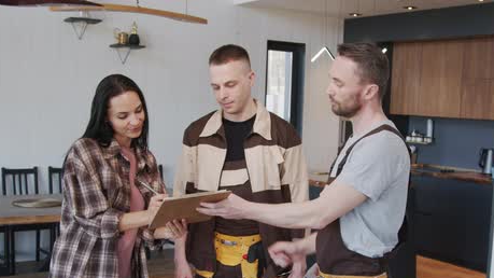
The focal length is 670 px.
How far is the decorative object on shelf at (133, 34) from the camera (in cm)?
643.0
